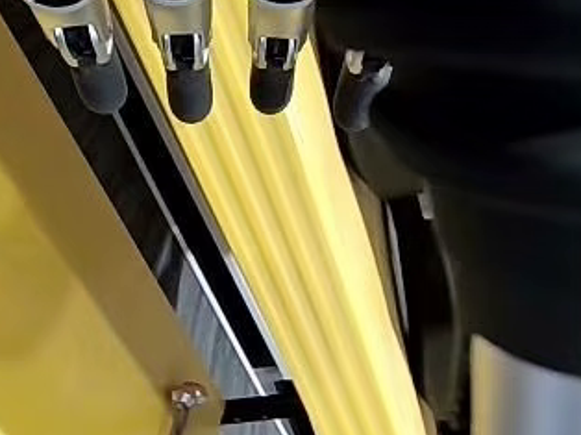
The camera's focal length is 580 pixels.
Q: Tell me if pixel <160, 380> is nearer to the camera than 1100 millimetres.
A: Yep
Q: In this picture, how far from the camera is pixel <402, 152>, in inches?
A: 2.6 inches
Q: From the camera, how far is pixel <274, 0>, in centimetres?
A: 14.0 centimetres
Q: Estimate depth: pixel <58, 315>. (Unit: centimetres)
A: 61.1 centimetres
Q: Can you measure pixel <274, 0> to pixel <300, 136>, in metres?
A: 0.096 metres
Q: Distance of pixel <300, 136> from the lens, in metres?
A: 0.234 metres
